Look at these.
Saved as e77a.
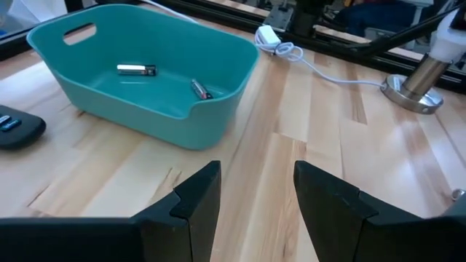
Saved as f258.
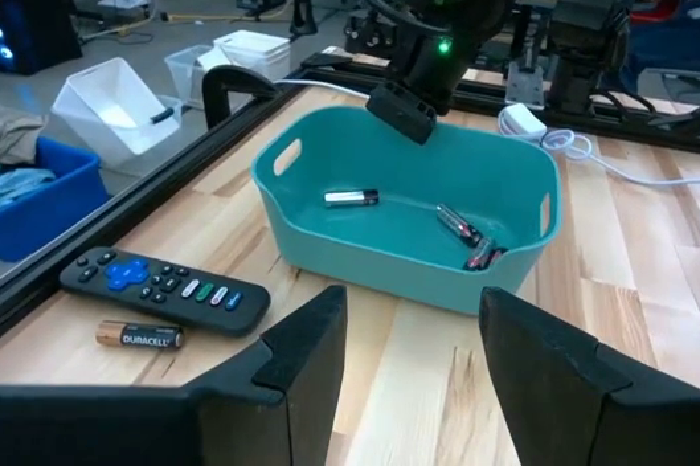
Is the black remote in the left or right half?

left

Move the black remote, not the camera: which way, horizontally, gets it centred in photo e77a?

right

